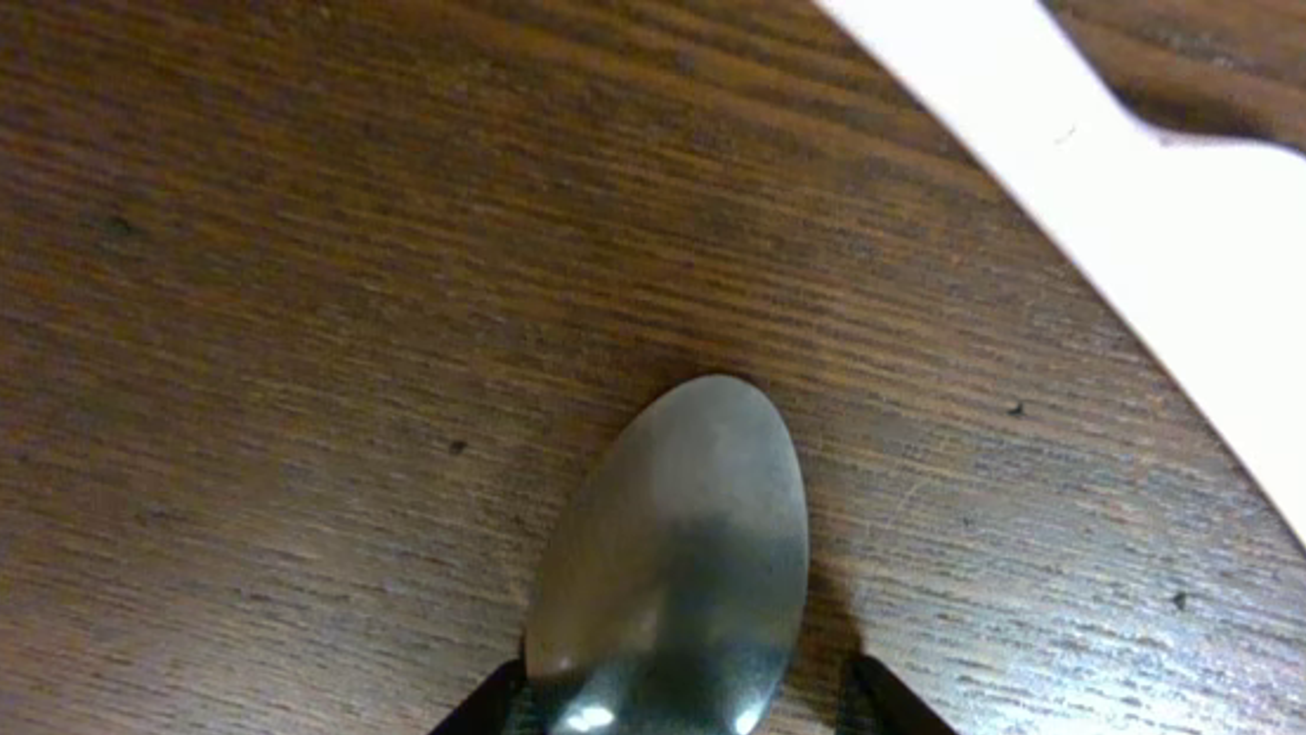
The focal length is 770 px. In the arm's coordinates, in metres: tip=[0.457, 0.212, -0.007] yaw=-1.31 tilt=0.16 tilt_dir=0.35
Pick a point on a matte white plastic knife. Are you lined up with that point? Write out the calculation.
Matte white plastic knife: at (1205, 228)
Spot straight below the gripper: (689, 698)
Offset right in the picture ≈ 0.052 m
Offset up in the picture ≈ 0.058 m
Picture right, in the arm's axes = (cos(yaw), sin(yaw)) = (cos(-1.31), sin(-1.31)) = (0.258, -0.966)
Picture up, in the arm's axes = (-sin(yaw), cos(yaw)) = (0.966, 0.258)
Move = offset right * picture right + offset up * picture up = 0.052 * (0.258, -0.966) + 0.058 * (0.966, 0.258) = (0.069, -0.035) m
Goal = tip + move = (0.457, 0.212) + (0.069, -0.035) = (0.526, 0.177) m
Length of the move = sqrt(0.069^2 + (-0.035)^2) = 0.077 m
Lined up (within 0.02 m)? 0.077 >= 0.02, so no
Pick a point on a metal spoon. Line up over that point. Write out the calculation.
Metal spoon: at (676, 563)
Spot straight below the gripper: (689, 698)
Offset right in the picture ≈ -0.001 m
Offset up in the picture ≈ 0.024 m
Picture right, in the arm's axes = (cos(yaw), sin(yaw)) = (cos(-1.31), sin(-1.31)) = (0.258, -0.966)
Picture up, in the arm's axes = (-sin(yaw), cos(yaw)) = (0.966, 0.258)
Move = offset right * picture right + offset up * picture up = -0.001 * (0.258, -0.966) + 0.024 * (0.966, 0.258) = (0.023, 0.007) m
Goal = tip + move = (0.457, 0.212) + (0.023, 0.007) = (0.480, 0.219) m
Length of the move = sqrt(0.023^2 + 0.007^2) = 0.024 m
Lined up before moving (within 0.02 m)? 0.024 >= 0.02, so no
